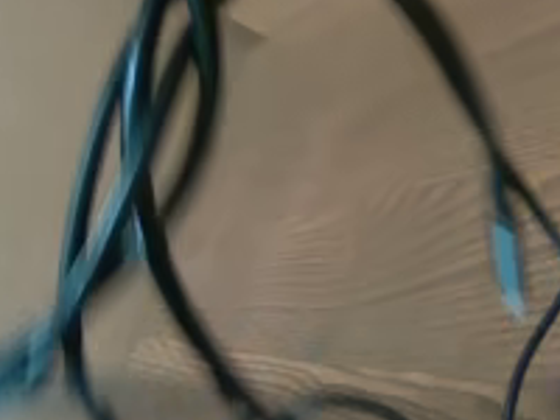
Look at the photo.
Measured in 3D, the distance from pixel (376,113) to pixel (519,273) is 277 millimetres.
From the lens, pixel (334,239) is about 669 millimetres away.
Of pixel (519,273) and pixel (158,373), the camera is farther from pixel (158,373).
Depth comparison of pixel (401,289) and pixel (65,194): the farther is pixel (65,194).
